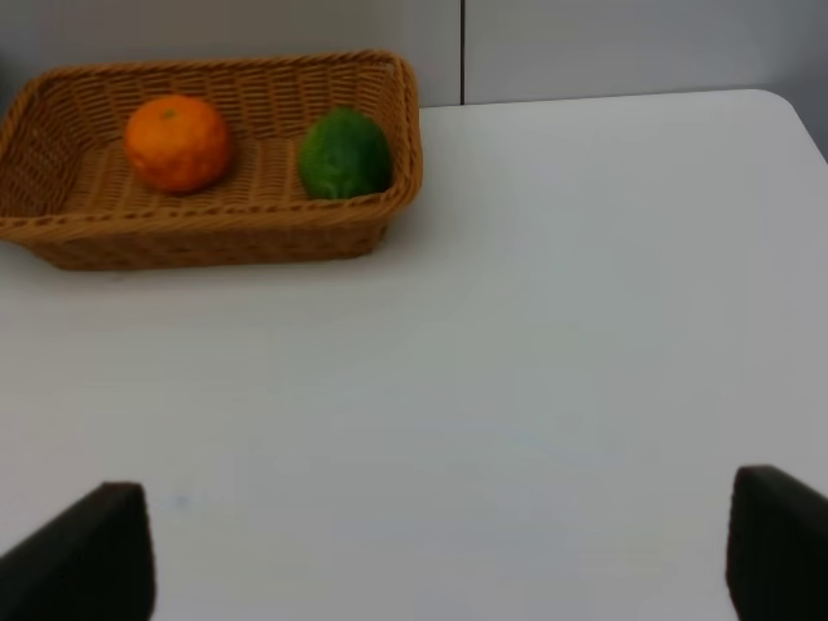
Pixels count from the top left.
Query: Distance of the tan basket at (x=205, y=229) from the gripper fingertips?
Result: 15.3 in
